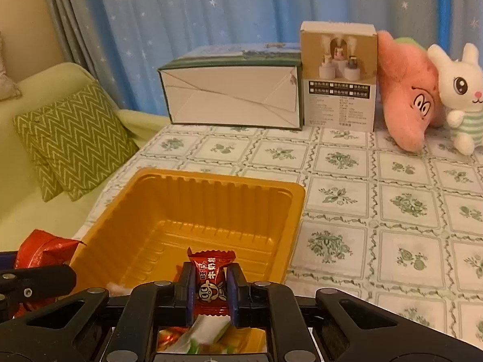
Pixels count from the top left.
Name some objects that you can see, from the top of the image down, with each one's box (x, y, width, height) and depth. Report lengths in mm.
1. brown product box: [300, 21, 78, 111], 435 mm
2. pink starfish plush toy: [378, 31, 67, 121], 411 mm
3. white cardboard box: [158, 43, 145, 86], 505 mm
4. green zigzag pillow: [29, 81, 109, 120], 1084 mm
5. green zigzag pillow: [13, 112, 50, 89], 1097 mm
6. yellow plastic bin: [71, 169, 234, 183], 378 mm

